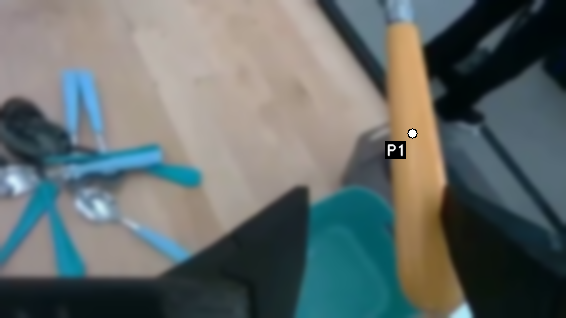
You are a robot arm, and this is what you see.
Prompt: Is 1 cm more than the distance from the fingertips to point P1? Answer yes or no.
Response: No

